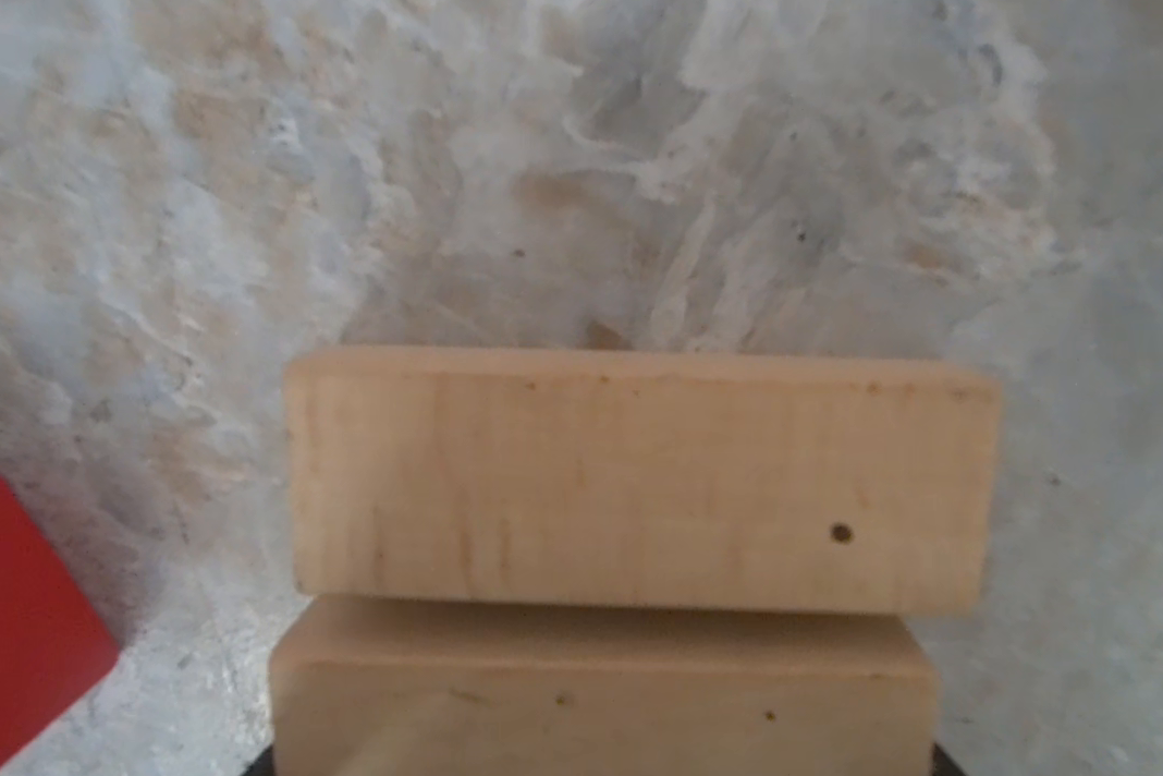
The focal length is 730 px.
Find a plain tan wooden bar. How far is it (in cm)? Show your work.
Location: (491, 475)
Opposite edges: (290, 469), (990, 489)
Span in the image = sqrt((990 - 290)^2 + (489 - 469)^2) = 700 px
Real span ≈ 7.5 cm
Depth = focal length * real span / span in the image = 730 * 7.5 / 700 = 7.8 cm
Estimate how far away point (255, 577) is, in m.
0.097
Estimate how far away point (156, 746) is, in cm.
10.2
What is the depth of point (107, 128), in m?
0.087
